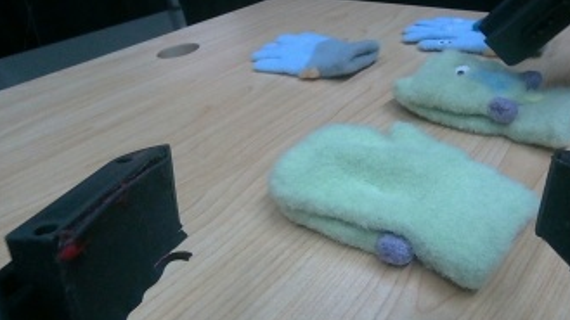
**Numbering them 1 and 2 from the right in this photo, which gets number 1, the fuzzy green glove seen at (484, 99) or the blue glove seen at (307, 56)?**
the fuzzy green glove

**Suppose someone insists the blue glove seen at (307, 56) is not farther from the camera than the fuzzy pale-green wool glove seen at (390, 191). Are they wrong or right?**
wrong

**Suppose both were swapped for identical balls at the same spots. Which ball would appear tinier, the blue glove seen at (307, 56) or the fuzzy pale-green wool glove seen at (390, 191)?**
the blue glove

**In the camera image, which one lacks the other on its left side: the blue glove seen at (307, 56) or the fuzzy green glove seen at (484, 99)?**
the blue glove

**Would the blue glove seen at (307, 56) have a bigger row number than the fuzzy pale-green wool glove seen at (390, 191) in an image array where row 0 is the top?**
no

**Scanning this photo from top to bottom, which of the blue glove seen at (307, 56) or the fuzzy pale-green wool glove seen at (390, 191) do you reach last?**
the fuzzy pale-green wool glove

